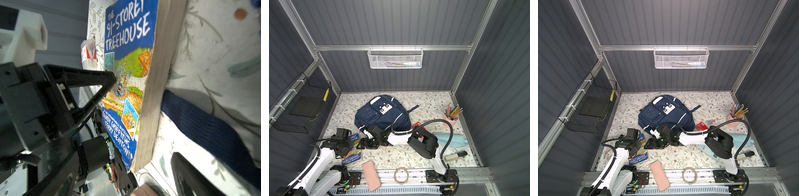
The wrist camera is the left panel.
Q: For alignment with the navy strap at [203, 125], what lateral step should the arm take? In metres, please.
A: 0.066 metres right.
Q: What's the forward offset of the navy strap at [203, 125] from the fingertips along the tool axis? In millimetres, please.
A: 10 millimetres.
